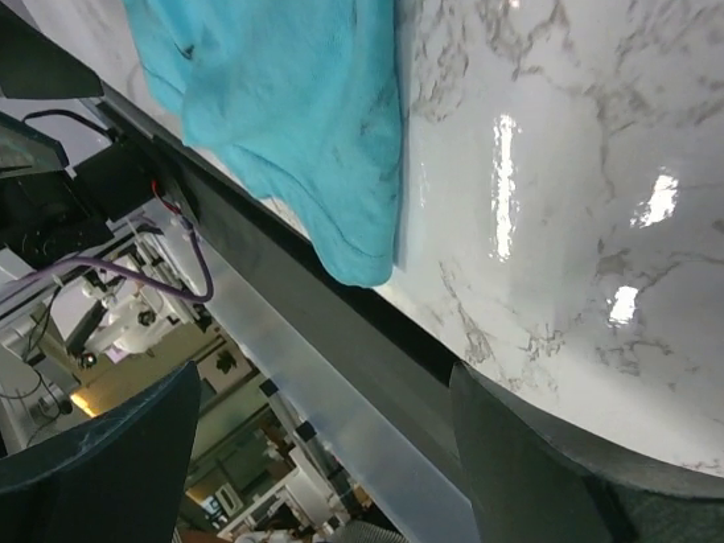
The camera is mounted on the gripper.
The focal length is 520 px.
The teal cloth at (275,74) is positioned to the gripper's left.
The approach depth from the fingertips to the teal cloth is about 76 mm.
